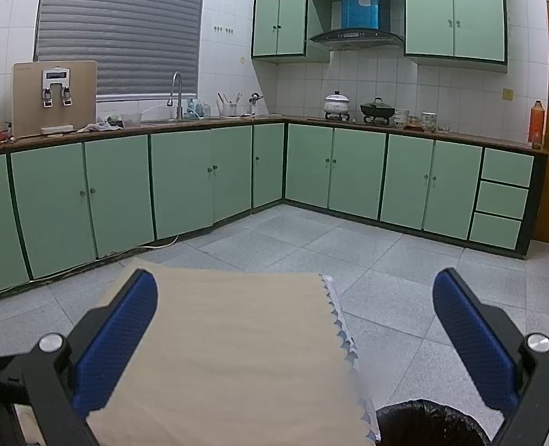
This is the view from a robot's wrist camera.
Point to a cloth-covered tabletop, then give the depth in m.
(239,369), 0.58 meters

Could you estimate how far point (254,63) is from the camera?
3.13 meters

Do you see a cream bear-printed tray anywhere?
No

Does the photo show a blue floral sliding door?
No

